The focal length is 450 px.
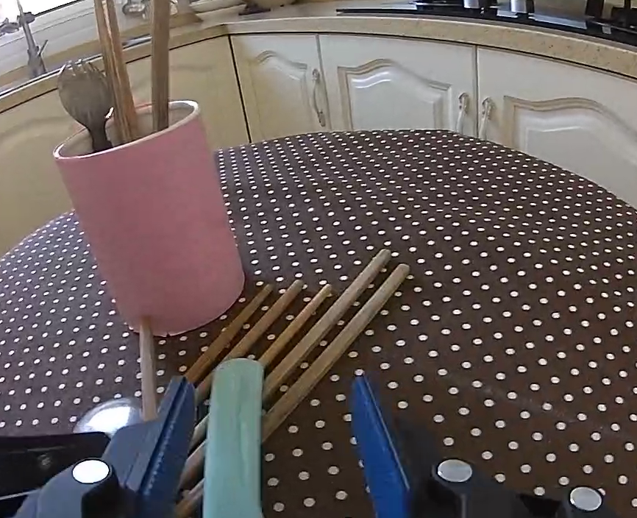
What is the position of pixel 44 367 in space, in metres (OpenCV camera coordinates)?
(-0.160, 0.064, 0.227)

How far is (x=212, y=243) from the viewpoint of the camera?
0.767 ft

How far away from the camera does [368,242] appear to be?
29.5 centimetres

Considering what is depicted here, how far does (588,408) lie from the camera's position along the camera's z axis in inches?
6.66

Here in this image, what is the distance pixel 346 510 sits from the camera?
0.151 metres

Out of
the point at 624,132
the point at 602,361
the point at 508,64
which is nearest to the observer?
the point at 602,361

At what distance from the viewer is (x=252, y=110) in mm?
1312

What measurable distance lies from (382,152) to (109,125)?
0.255 metres

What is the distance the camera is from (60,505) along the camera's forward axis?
58mm

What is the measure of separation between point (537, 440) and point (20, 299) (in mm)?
343

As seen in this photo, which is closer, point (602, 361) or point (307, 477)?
point (307, 477)

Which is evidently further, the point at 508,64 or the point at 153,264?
the point at 508,64

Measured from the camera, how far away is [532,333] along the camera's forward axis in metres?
0.211

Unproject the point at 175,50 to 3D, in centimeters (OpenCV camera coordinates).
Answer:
(-38.7, -58.8, 112.9)

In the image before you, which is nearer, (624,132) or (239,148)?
(239,148)

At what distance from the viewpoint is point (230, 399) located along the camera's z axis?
7.22 inches

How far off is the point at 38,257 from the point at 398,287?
11.69 inches

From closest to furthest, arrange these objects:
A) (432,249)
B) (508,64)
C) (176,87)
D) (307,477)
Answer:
(307,477)
(432,249)
(508,64)
(176,87)

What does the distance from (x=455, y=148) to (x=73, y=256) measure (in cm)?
35.2

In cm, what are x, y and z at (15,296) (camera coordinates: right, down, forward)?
(-23.3, 2.8, 29.4)

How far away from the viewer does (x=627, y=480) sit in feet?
0.445

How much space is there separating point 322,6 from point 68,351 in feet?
4.506

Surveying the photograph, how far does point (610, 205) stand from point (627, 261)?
0.077 m
